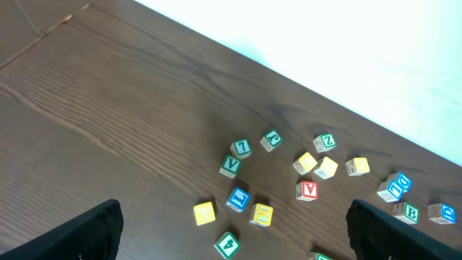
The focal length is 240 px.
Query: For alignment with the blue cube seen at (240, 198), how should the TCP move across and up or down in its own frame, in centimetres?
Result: 1.3 right / 20.9 down
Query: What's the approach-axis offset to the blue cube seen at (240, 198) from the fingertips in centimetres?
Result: 23.9
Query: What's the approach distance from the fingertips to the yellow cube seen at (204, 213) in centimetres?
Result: 21.2
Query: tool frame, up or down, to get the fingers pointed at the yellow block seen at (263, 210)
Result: down
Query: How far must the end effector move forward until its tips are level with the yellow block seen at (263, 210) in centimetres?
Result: 22.9
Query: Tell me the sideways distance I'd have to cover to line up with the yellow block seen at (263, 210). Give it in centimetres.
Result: 5.4 right
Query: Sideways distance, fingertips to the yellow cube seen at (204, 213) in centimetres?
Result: 4.5 left
